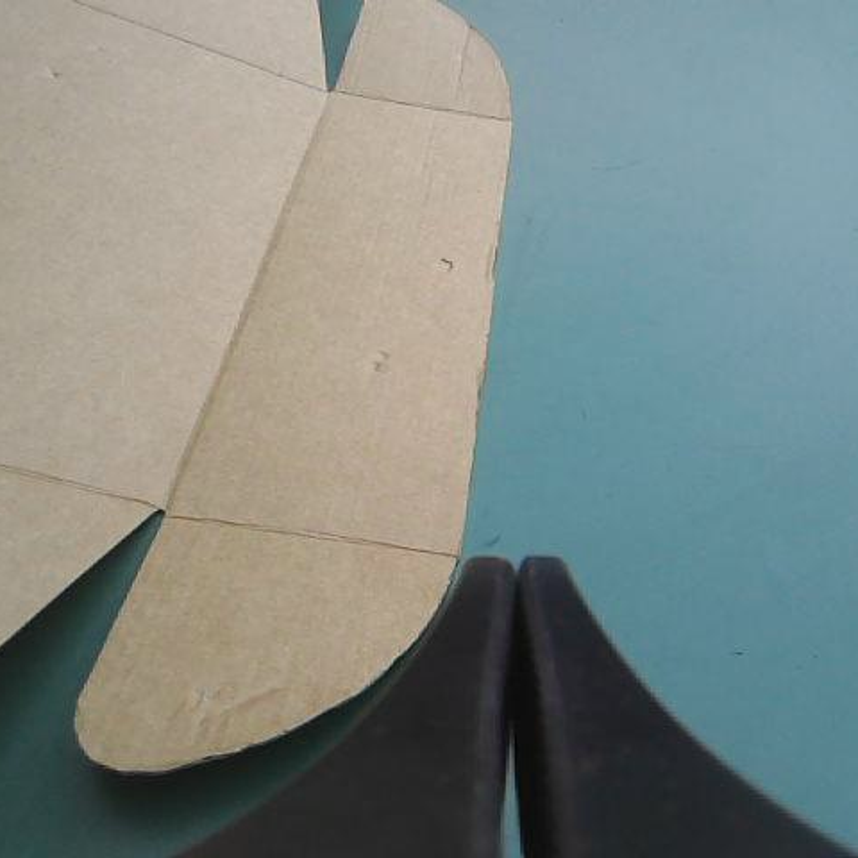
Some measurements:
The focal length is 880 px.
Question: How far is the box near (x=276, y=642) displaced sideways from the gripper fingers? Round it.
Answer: left: 7 centimeters

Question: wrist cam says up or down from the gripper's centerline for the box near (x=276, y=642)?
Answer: down

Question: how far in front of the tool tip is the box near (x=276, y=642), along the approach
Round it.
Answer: 12 centimeters

